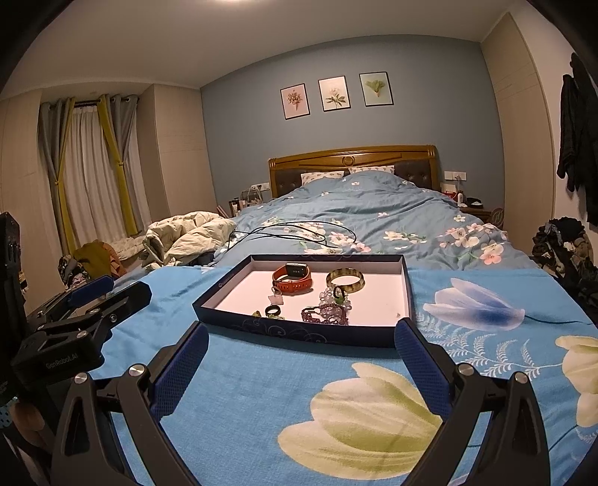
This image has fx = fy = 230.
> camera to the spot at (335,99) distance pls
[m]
1.972 m, roughly.
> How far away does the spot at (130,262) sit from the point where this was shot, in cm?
Approximately 182.0 cm.
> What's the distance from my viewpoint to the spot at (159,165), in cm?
That's 207.7 cm.
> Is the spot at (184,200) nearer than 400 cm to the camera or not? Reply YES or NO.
YES.
